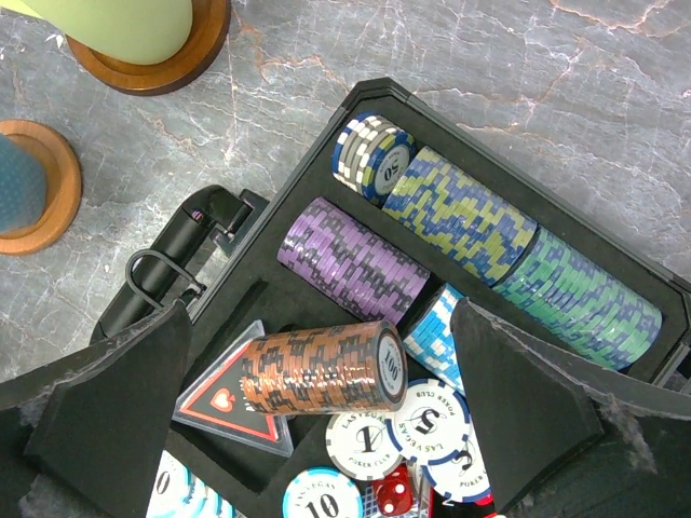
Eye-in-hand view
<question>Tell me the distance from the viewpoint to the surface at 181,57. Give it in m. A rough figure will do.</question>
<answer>0.29 metres</answer>
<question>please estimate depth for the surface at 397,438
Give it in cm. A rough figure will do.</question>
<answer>22 centimetres</answer>
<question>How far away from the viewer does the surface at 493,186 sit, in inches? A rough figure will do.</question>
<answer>9 inches</answer>
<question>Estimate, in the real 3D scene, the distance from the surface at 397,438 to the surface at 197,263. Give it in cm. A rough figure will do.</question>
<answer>15 centimetres</answer>
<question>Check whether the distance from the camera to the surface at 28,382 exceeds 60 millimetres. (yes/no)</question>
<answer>yes</answer>
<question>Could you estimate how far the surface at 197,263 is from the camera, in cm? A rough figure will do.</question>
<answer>28 centimetres</answer>
